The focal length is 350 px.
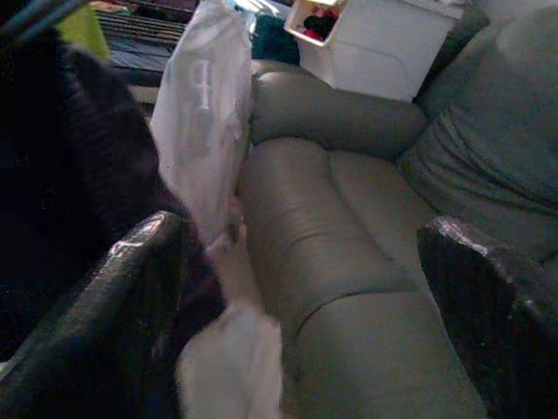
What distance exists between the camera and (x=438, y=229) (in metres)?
0.089

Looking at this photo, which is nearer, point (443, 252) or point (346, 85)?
point (443, 252)

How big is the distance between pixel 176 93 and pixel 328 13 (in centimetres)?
60.0

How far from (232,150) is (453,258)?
3.320 ft

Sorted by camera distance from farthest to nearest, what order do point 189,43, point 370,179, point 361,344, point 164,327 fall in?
point 370,179 → point 189,43 → point 361,344 → point 164,327

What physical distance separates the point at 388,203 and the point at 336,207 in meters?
0.161

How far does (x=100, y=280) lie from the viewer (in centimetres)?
6.4

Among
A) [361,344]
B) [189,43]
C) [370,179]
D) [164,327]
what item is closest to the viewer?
[164,327]

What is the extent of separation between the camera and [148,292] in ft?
0.236

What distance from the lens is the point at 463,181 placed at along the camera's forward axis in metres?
0.882

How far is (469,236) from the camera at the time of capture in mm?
81

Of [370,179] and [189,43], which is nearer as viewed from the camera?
[189,43]

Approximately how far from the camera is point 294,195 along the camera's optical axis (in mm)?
811

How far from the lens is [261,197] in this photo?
879 millimetres

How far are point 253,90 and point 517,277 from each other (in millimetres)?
1023

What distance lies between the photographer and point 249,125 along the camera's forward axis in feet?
3.413

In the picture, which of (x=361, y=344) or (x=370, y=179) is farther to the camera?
(x=370, y=179)

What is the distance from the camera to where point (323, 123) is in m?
0.977

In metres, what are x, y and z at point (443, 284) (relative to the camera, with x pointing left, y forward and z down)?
(-0.041, 0.087, 0.019)

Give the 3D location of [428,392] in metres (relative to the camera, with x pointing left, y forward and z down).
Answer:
(-0.209, 0.487, 0.258)

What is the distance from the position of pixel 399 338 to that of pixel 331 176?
46.8 cm

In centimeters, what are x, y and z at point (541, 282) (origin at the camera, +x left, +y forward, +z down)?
(-4.8, 6.4, 1.4)

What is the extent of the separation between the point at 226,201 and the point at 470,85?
2.565 ft
